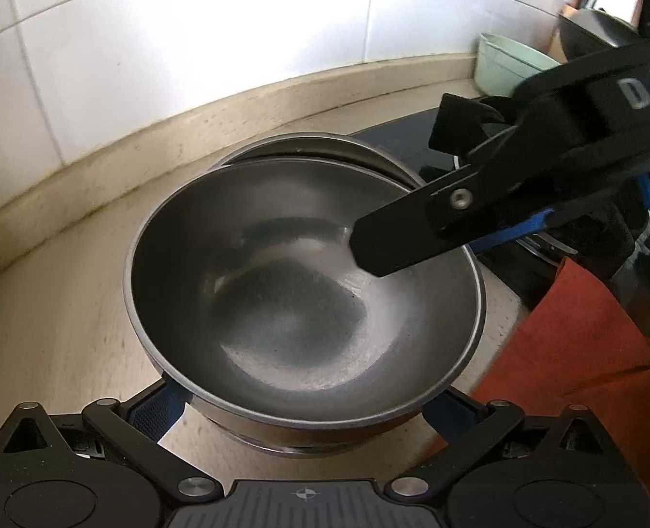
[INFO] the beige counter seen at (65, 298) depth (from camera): 19.2 cm
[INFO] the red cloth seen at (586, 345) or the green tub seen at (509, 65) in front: The red cloth
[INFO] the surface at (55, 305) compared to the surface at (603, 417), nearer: The surface at (603, 417)
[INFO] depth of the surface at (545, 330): 19.0 cm
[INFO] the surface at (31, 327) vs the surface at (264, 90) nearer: The surface at (31, 327)
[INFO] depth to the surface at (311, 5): 27.3 cm
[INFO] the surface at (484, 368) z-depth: 18.6 cm
